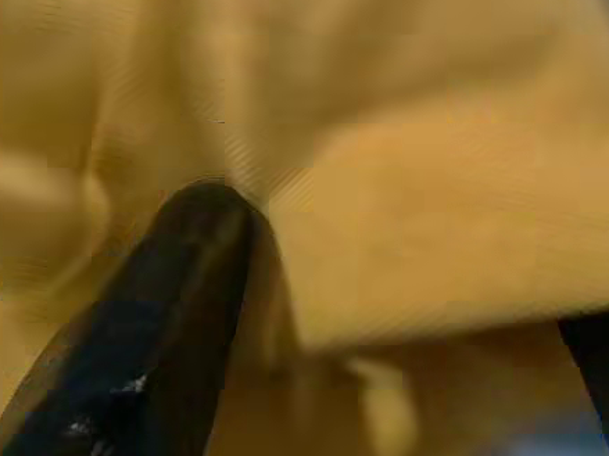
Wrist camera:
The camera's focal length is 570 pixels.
Find the depth of the spot at pixel [389, 124]. I need it in cm. A rough figure will do. Leave out the unit.
9
The spot at pixel [389, 124] is how far from the spot at pixel [92, 61]? I need it in cm. A rough figure will do. Leave out the unit.
5
What depth would a depth sensor at the camera report for the spot at pixel [555, 47]? I need it in cm. A rough figure will do. Leave out the unit.
9
Find the depth of the spot at pixel [584, 69]. I need it in cm. A rough figure will do. Leave out the unit.
9
Tell me how far it is between the spot at pixel [584, 69] and the spot at pixel [214, 151]. I need it in cm. A rough figure will do. Leave out the unit.
6
What is the depth value of the spot at pixel [92, 61]? I need it in cm. A rough figure will do. Leave out the unit.
9
For this image, is the spot at pixel [214, 151] less than 18 cm away from the camera? Return a boolean.
true
Quick one: depth of the spot at pixel [486, 150]? I need it in cm. A rough figure will do. Leave out the unit.
9
